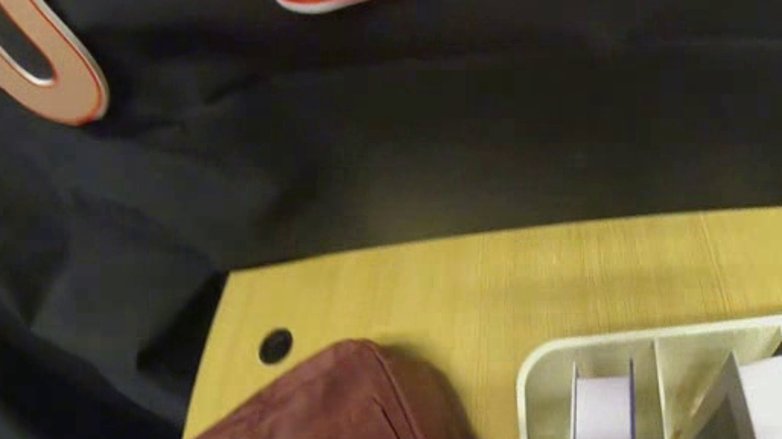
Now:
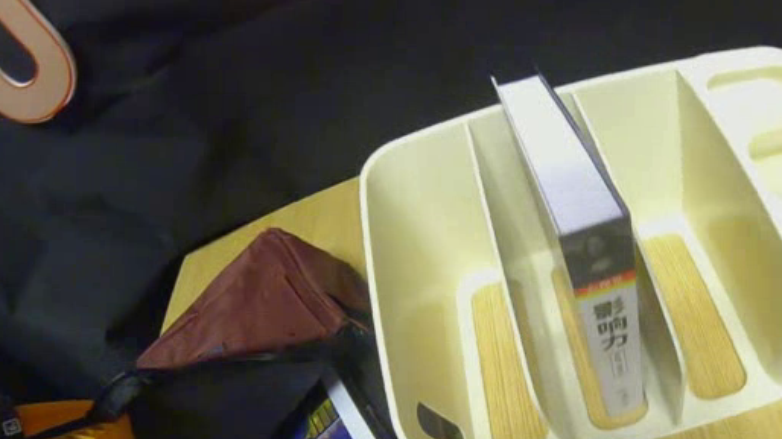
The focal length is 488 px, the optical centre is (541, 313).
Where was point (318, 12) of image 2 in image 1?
[463, 76]
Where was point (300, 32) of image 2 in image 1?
[431, 93]
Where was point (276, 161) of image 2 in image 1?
[360, 212]
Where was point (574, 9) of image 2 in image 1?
[771, 133]
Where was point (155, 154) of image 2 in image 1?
[210, 185]
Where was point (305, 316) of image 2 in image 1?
out of view
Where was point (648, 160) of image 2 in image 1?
out of view
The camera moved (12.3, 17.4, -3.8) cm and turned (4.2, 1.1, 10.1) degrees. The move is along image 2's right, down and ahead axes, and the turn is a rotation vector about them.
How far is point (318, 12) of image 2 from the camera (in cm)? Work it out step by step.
Match in image 1: (463, 76)
Lens distortion: too large to triangulate
Depth by eye ≈ 34.2 cm
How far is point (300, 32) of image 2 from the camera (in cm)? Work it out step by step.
Match in image 1: (431, 93)
Lens distortion: too large to triangulate
Depth by eye ≈ 36.0 cm
